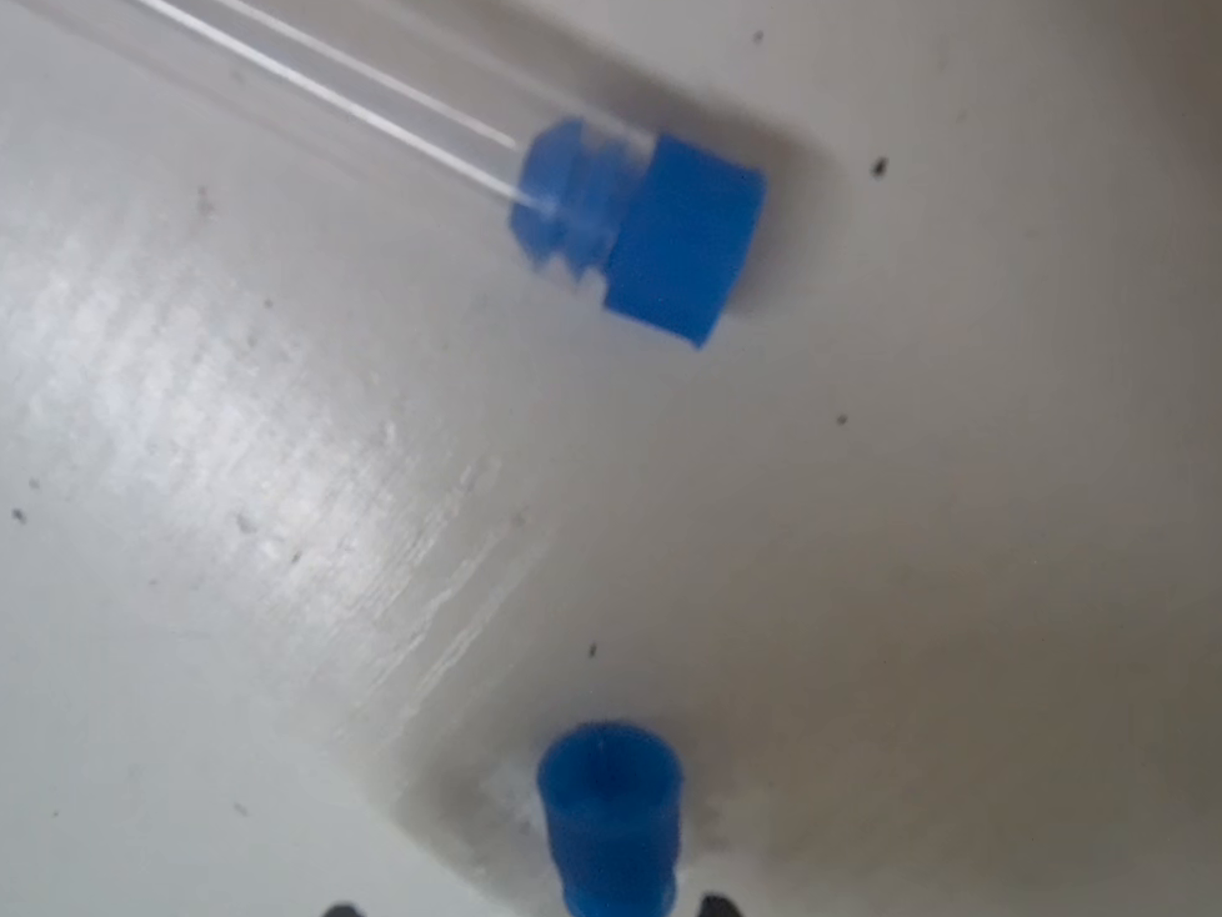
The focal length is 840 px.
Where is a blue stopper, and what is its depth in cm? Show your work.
Location: (609, 771)
Opposite edges: (549, 830), (679, 830)
Span in pixels = 679 − 549 = 130 px
Actual span ≈ 1.5 cm
Depth = focal length × actual span ÷ span in pixels = 840 × 1.5 ÷ 130 = 9.7 cm
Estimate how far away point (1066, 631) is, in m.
0.099
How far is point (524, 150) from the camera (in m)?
0.085
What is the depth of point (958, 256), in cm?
8.6
